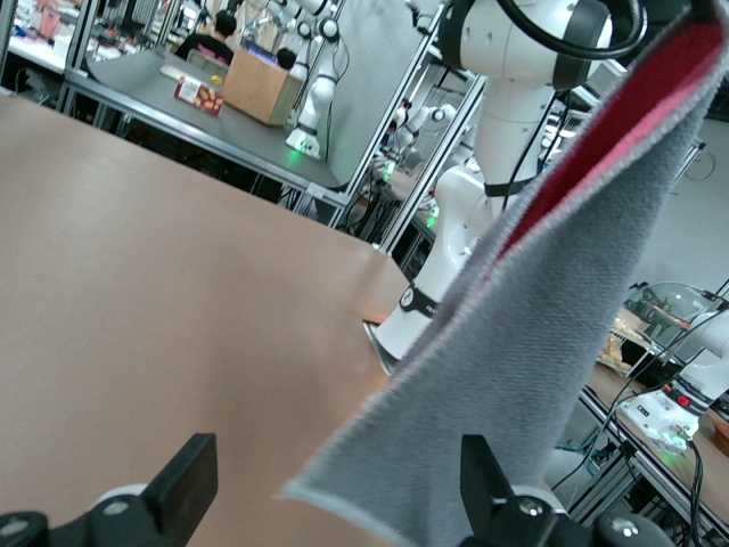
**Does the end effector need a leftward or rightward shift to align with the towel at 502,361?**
right

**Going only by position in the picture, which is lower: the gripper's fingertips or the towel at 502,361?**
the gripper's fingertips

